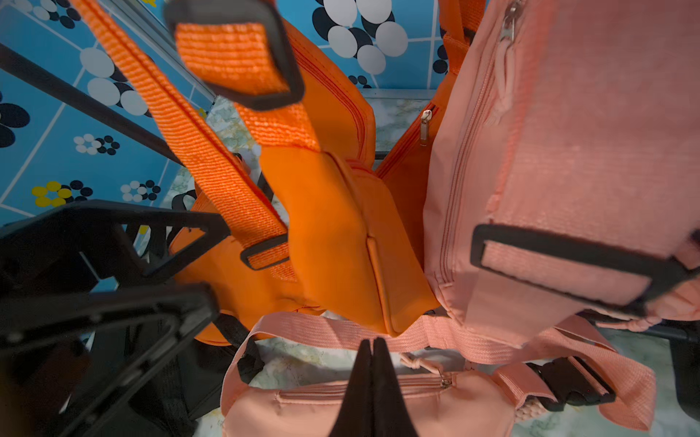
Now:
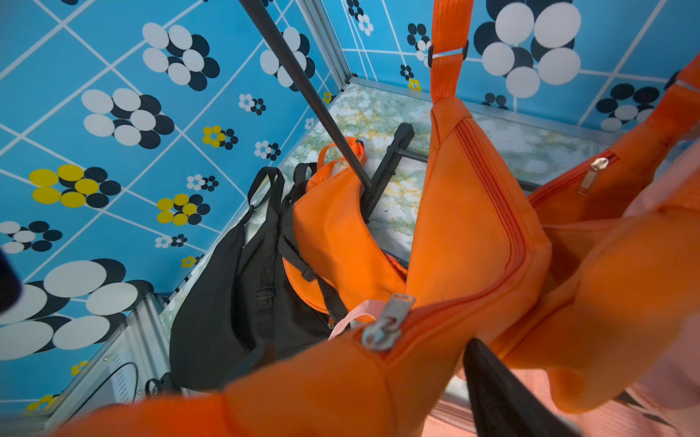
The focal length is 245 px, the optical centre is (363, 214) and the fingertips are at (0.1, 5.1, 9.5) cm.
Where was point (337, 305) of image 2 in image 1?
[239, 331]
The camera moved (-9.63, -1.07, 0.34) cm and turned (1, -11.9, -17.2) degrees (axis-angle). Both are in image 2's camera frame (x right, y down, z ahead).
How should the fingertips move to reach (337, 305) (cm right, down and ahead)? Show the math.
Match in image 1: (239, 331)
Lens distortion: small
With the camera's turn undone = (239, 331) rotated by (-1, 11.9, 17.2) degrees = (270, 294)
Disparity in x = 270 − 337 = -67 px
Pixels from centre = 270 − 363 = -93 px
Depth = (focal length × move right − pixels from centre × move ahead) ÷ disparity = (245 × (-9.63) − (-93) × 0.34) ÷ (-67) = (-2359.35 − (-31.62)) ÷ (-67) = -2327.73 ÷ (-67) = 34.7 cm
Right of the camera ≈ -3.6 cm
Down from the camera ≈ 12.2 cm
Offset = (right, down, depth) − fingertips = (-3.6, 12.2, 34.7) − (0.1, 5.1, 9.5) = (-3.7, 7.1, 25.2) cm
Between the fingers? no
